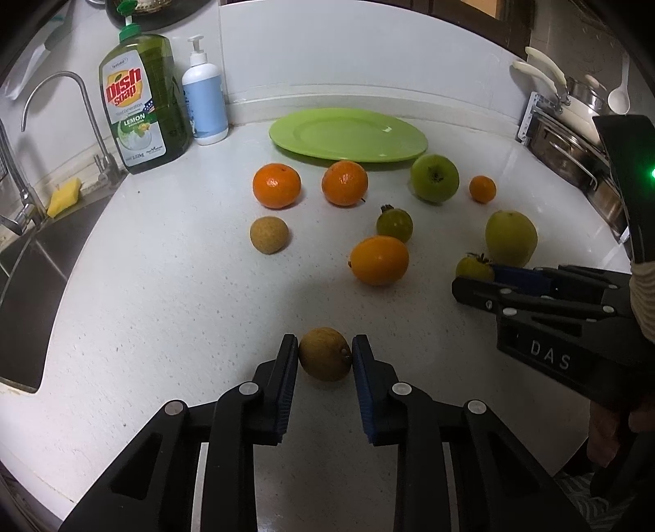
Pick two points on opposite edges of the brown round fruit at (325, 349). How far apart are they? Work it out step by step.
Real size: about 2.6 cm
Edges: (325, 327), (325, 381)
Apparent size = 381 - 327 = 54 px
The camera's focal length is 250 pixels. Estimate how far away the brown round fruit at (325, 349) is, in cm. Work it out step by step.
Distance = focal length * real size / apparent size = 250 * 2.6 / 54 = 12.0 cm
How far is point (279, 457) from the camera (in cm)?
10.3
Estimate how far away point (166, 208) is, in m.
0.226
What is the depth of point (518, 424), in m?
0.104
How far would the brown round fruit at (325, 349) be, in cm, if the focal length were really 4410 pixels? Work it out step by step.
Distance = focal length * real size / apparent size = 4410 * 2.6 / 54 = 212.3 cm
